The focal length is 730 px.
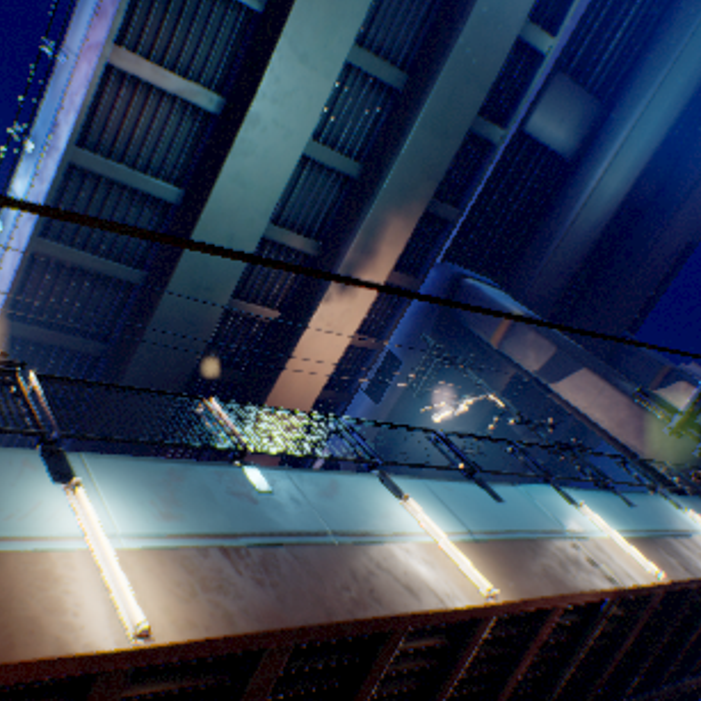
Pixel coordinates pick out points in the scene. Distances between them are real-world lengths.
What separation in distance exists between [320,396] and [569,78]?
50.3ft

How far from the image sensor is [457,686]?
1063 cm

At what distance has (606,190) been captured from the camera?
103 feet

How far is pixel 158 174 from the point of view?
66.4 ft

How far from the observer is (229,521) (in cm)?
778

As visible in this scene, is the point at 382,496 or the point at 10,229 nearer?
the point at 382,496

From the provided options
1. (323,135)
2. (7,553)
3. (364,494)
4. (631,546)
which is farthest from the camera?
(323,135)

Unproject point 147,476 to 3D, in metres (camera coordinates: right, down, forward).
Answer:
(-2.22, 1.37, 7.76)

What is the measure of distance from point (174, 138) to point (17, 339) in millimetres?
7293

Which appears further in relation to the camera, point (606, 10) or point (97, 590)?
point (606, 10)

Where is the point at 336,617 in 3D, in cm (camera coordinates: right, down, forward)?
(-15, 272, 730)

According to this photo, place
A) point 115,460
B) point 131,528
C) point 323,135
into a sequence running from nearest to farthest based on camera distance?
point 131,528, point 115,460, point 323,135

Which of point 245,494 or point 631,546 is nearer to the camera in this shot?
point 245,494

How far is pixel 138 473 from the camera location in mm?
7712

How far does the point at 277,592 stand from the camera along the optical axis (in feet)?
23.5

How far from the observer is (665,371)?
3760cm

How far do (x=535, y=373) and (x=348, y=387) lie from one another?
7.43 metres

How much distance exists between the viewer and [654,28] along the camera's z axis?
30056 mm

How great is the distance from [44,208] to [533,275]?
30991 mm

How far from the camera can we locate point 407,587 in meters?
8.46

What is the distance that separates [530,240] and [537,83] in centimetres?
672

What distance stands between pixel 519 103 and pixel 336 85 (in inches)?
308

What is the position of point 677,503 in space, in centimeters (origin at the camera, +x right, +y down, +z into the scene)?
(768, 366, 1762)
